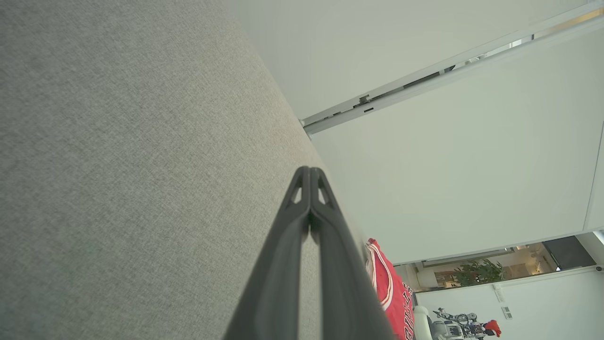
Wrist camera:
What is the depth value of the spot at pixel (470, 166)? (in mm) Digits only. 907
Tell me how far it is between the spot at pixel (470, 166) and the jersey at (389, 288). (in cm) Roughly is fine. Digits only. 65
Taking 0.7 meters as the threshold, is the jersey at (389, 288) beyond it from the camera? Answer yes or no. No
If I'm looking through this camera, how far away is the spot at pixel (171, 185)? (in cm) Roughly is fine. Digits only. 18
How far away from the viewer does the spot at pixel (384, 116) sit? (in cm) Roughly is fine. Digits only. 85
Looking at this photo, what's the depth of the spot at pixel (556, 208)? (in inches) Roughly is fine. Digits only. 37
